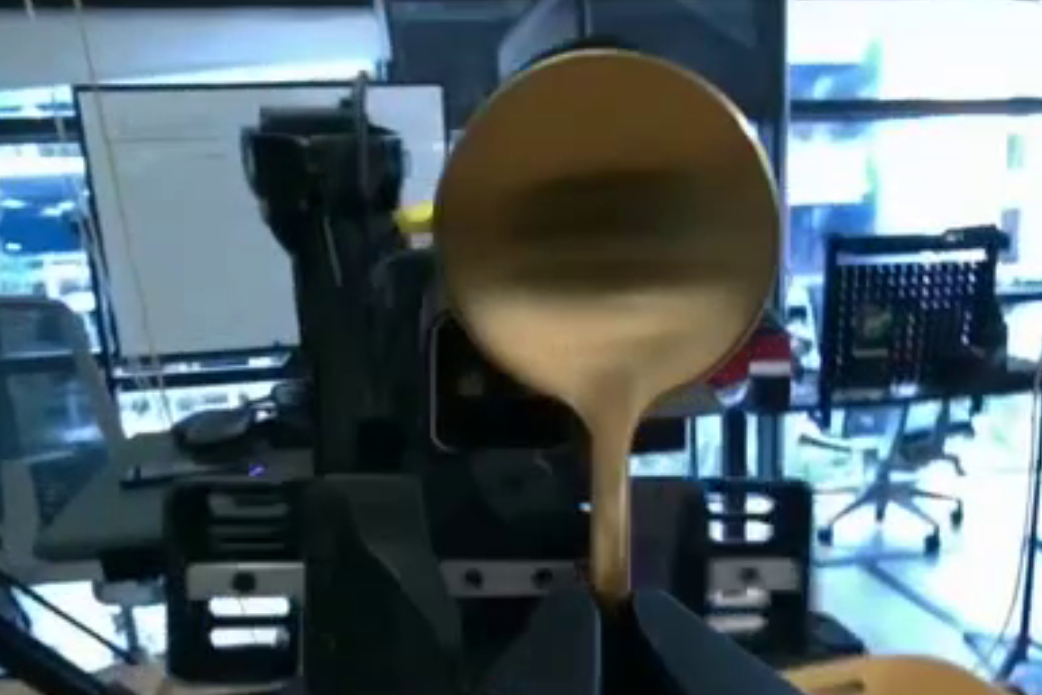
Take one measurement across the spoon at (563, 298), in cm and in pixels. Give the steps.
True size ~ 3.7 cm
Edge pixels: (437, 239), (714, 370)
Apparent size = sqrt((714 - 437)**2 + (370 - 239)**2) = 306 px
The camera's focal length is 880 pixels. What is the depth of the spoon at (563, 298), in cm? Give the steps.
Depth = focal length * true size / apparent size = 880 * 3.7 / 306 = 10.6 cm
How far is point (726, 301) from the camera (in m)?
0.106
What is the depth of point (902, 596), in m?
2.837
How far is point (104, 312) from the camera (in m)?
2.757
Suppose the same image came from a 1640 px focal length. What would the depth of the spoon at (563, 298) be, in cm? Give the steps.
Depth = focal length * true size / apparent size = 1640 * 3.7 / 306 = 19.8 cm
